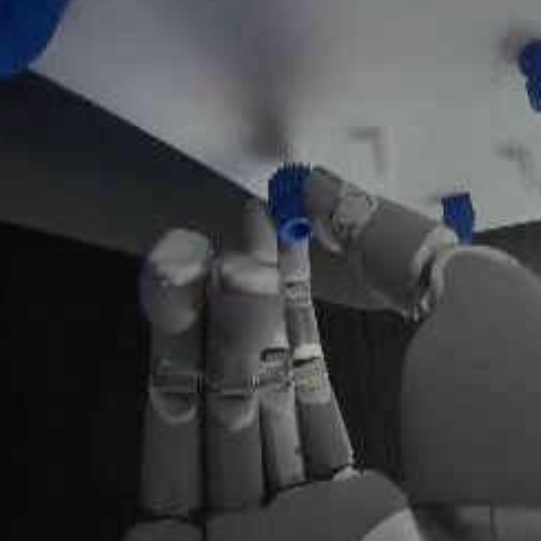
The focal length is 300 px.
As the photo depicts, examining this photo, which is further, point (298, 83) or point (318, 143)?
point (318, 143)

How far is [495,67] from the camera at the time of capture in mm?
72

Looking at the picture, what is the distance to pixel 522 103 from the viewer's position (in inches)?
3.16

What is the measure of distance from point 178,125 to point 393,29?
8.4 cm

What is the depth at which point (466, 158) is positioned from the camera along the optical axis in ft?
0.395

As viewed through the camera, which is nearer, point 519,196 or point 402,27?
point 402,27

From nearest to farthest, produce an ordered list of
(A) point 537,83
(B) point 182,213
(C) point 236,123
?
(A) point 537,83 → (C) point 236,123 → (B) point 182,213

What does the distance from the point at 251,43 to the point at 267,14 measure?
0.40 inches

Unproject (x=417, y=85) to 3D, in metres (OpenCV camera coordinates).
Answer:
(0.048, -0.053, 0.088)

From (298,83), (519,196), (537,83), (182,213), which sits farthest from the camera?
(182,213)

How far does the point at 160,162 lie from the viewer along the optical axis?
14.8 cm

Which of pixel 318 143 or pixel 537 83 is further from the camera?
pixel 318 143

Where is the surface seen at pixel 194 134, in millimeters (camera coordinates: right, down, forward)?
(-33, -45, 122)

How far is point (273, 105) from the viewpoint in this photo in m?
0.106

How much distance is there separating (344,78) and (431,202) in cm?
10.9

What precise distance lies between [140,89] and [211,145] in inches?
1.51

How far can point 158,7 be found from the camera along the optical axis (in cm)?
7.0

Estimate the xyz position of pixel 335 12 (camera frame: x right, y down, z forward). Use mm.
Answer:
(14, -57, 70)

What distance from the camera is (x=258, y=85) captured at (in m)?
0.098

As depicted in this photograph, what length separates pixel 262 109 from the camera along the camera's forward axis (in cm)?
10.9

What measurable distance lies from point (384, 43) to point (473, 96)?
0.041 meters

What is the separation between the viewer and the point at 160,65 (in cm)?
8.9

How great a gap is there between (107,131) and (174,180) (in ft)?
0.157
